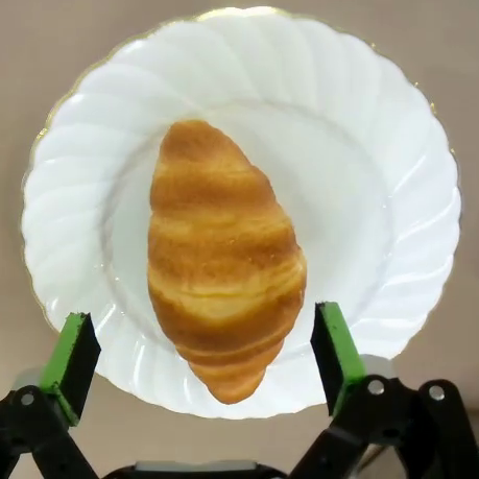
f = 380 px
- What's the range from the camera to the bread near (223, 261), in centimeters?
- Around 13.7 centimeters.
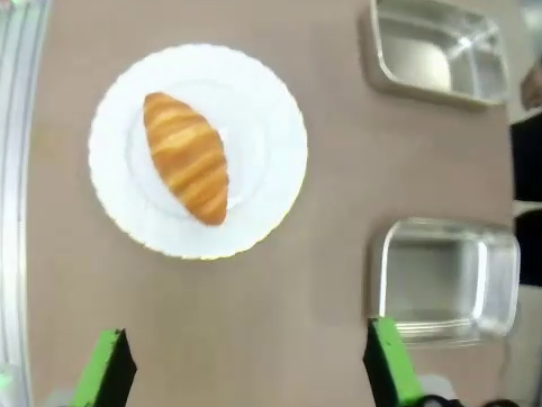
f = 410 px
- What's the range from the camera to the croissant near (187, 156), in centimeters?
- Around 36.2 centimeters.
